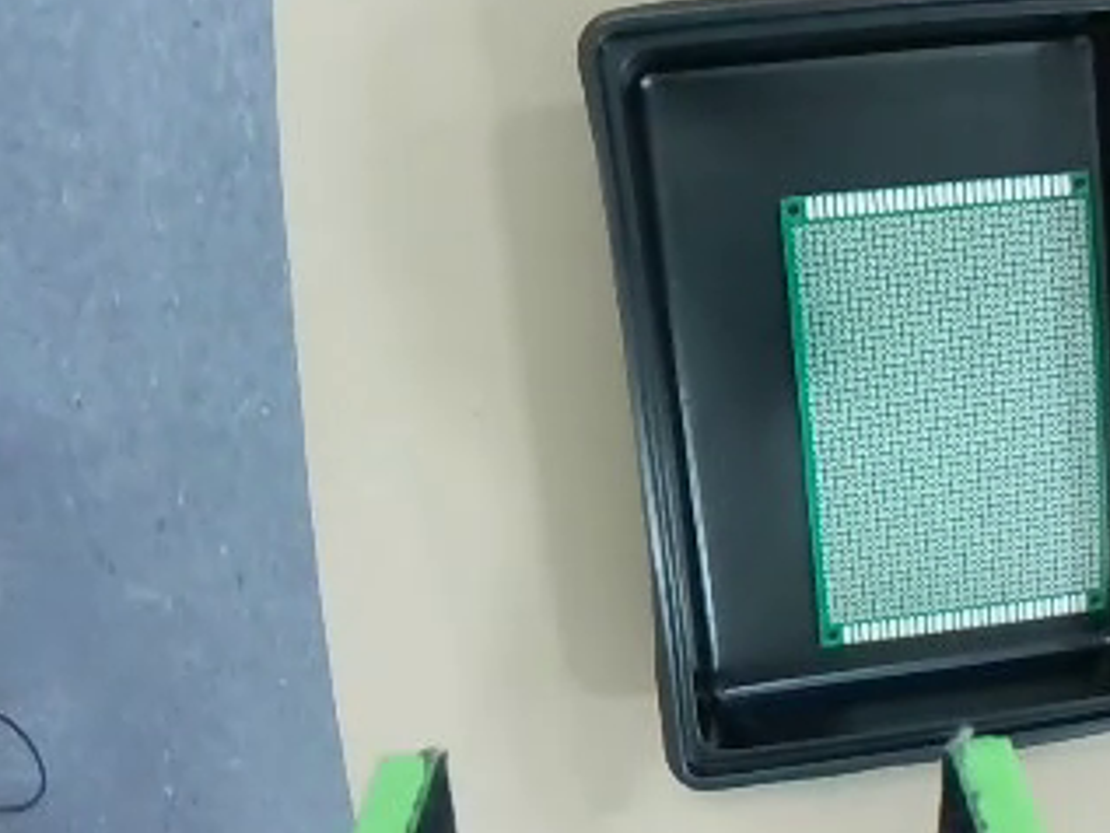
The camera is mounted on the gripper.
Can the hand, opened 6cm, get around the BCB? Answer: No
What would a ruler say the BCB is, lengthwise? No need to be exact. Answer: 12cm
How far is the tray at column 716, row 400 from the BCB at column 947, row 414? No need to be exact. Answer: 6cm
